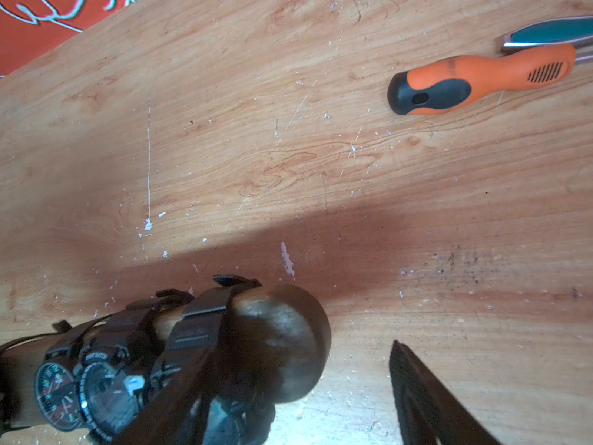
Input: between the spot at x=381, y=98 and the spot at x=549, y=234 which is further from camera
A) the spot at x=381, y=98
B) the spot at x=549, y=234
Output: A
Input: distance camera the spot at x=363, y=383
A) 1.84 metres
B) 0.38 metres
C) 0.84 metres
D) 0.17 metres
Output: D
Input: Give me the depth of the spot at x=498, y=375.
A) 0.23 metres
B) 0.15 metres
Output: B
Input: In the actual world, the spot at x=63, y=142 is how far from the spot at x=27, y=310?
A) 0.23 metres
B) 0.50 metres
Output: A
Input: Estimate, in the real 3D scene, the distance from the spot at x=310, y=224 to the spot at x=381, y=98.
A) 0.12 metres
B) 0.20 metres
C) 0.04 metres
D) 0.07 metres
Output: A
Input: Report the depth value at the spot at x=27, y=310.
A) 1.56 metres
B) 0.72 metres
C) 0.33 metres
Output: C
Input: What distance separates the spot at x=310, y=224 from the camera?
A) 0.80 metres
B) 0.21 metres
C) 0.41 metres
Output: B
